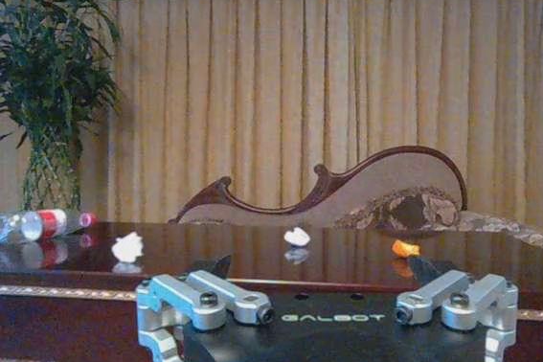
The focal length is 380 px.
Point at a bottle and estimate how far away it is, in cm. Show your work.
Location: (31, 225)
Edges: (45, 209), (48, 237)
Span in pixels = sqrt((48 - 45)^2 + (237 - 209)^2) = 28 px
True span: about 6.0 cm
Distance = focal length * true span / span in pixels = 380 * 6.0 / 28 = 81.4 cm
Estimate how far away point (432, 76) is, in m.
2.602
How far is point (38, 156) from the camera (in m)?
2.120
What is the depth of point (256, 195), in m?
2.724
